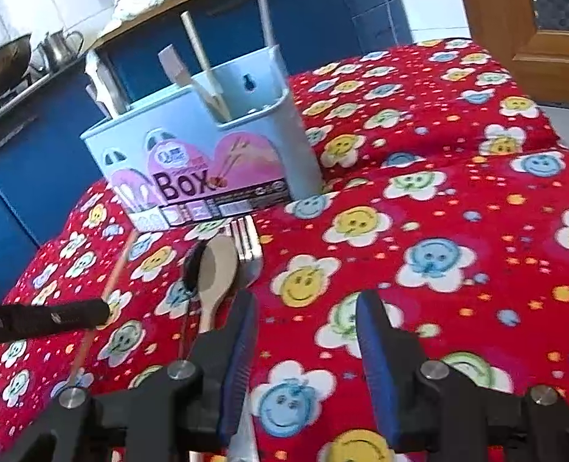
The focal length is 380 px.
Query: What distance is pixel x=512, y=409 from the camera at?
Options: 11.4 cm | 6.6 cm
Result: 6.6 cm
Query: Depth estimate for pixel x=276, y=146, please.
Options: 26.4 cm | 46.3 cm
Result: 26.4 cm
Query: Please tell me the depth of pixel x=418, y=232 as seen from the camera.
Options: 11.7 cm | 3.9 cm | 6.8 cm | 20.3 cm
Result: 20.3 cm
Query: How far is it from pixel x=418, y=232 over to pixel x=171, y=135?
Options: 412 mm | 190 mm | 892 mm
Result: 190 mm
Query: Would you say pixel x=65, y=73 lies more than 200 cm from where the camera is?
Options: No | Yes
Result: No
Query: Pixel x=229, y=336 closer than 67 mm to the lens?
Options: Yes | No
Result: No
